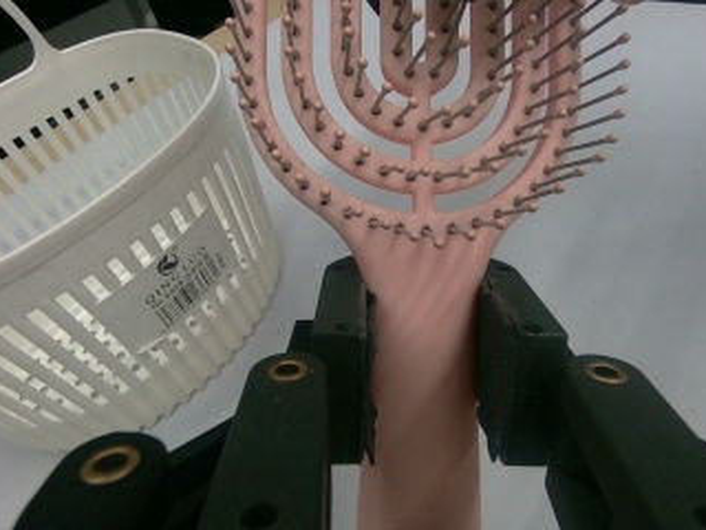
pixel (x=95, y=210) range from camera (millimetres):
132
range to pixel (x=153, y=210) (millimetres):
147
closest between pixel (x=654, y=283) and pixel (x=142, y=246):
pixel (x=142, y=246)
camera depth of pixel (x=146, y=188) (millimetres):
143
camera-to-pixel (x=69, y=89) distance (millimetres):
218
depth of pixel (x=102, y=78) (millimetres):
224
